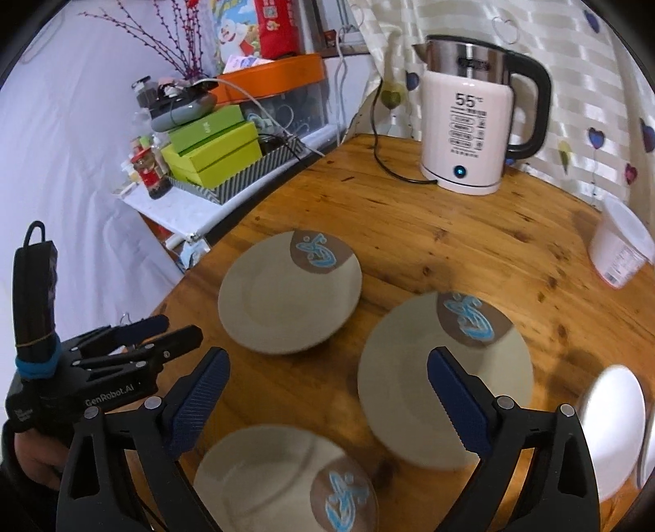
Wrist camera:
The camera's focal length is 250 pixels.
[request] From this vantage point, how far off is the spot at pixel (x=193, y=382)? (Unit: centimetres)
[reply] about 7.7 cm
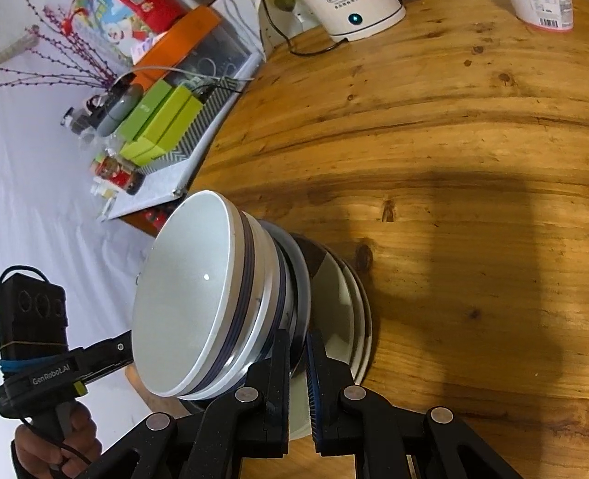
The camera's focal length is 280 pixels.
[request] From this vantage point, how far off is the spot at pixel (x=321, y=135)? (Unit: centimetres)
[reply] about 28.8 cm
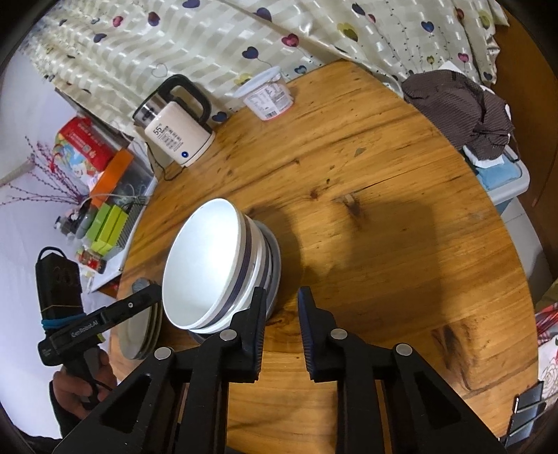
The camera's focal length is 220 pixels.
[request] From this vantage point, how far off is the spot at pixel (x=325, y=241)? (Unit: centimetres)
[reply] about 19.8 cm
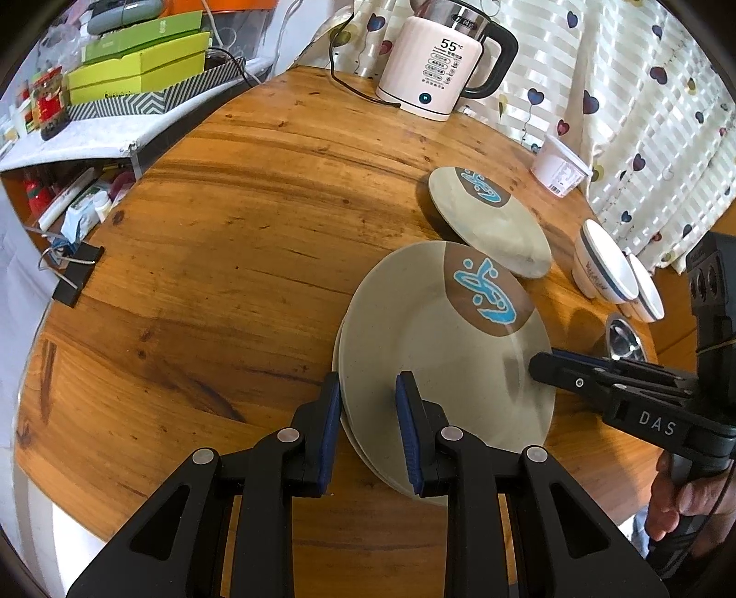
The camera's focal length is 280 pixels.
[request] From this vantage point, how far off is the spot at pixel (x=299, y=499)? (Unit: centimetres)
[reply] about 11.1 cm
